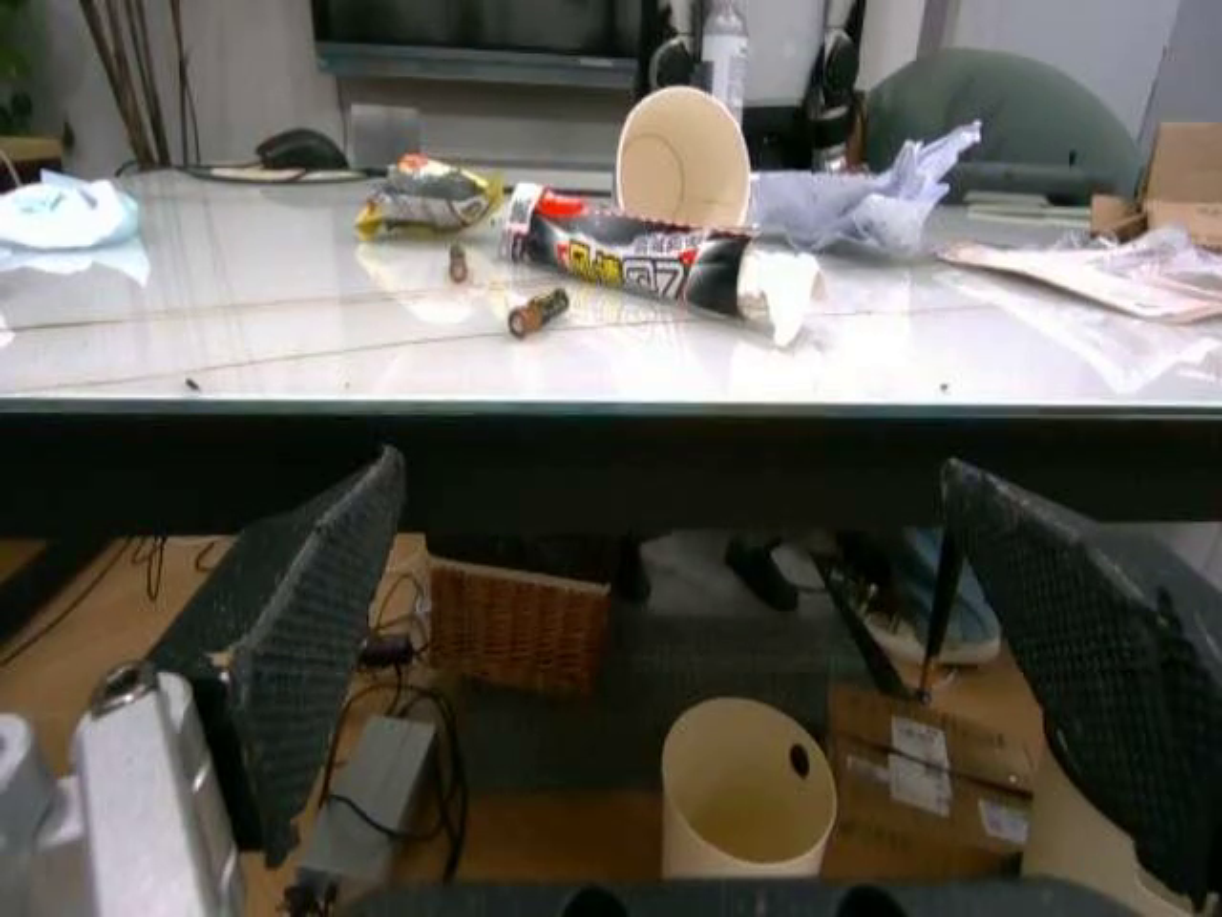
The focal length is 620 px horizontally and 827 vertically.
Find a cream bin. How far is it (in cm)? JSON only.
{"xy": [747, 788], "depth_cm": 92.6}
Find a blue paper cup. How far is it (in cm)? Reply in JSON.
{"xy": [682, 161], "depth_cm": 41.5}
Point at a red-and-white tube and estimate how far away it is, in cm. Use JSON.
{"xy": [638, 255], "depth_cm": 33.7}
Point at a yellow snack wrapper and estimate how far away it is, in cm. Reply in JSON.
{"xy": [434, 197], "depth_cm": 43.6}
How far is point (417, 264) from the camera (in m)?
0.387
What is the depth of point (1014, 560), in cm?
10.4
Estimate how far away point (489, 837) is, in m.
1.037
